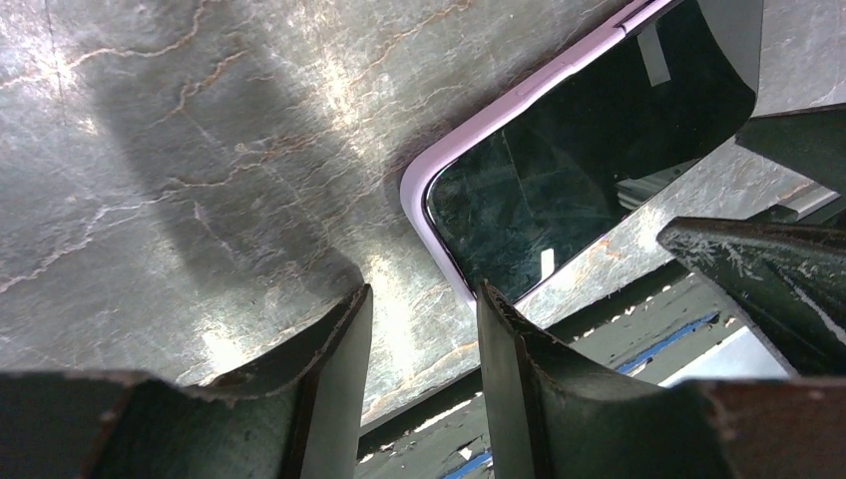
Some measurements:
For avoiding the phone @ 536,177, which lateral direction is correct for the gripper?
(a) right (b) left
b
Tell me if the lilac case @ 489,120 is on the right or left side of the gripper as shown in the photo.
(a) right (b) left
a
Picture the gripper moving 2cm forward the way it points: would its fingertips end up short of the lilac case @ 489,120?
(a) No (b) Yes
b
